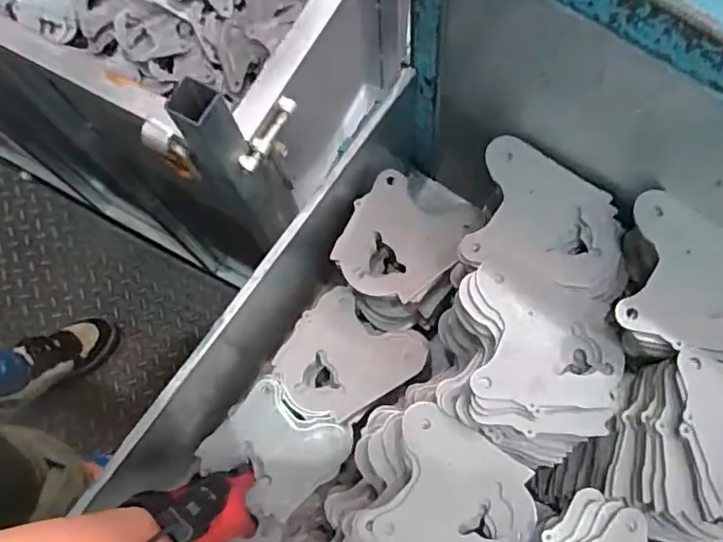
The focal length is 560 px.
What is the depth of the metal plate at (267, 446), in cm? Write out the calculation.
Endpoints: (335, 418), (255, 517)
Real size ≈ 14.7 cm
Size in the image = √((335 − 255)² + (517 − 418)²) = 127 px
Depth = focal length × real size / size in the image = 560 × 14.7 / 127 = 64.8 cm
